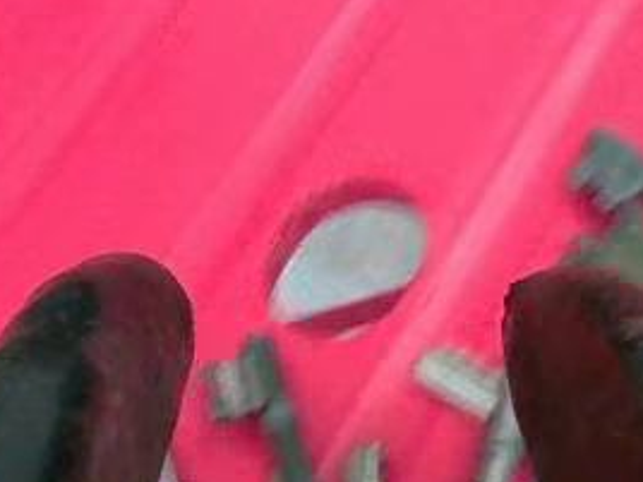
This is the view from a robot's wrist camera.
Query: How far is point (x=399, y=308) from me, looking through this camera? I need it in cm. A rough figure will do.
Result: about 17 cm
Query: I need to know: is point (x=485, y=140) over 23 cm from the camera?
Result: no
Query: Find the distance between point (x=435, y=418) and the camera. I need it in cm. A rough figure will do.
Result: about 16 cm
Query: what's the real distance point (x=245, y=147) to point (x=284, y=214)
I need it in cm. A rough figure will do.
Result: about 2 cm
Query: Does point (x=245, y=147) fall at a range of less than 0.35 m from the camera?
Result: yes
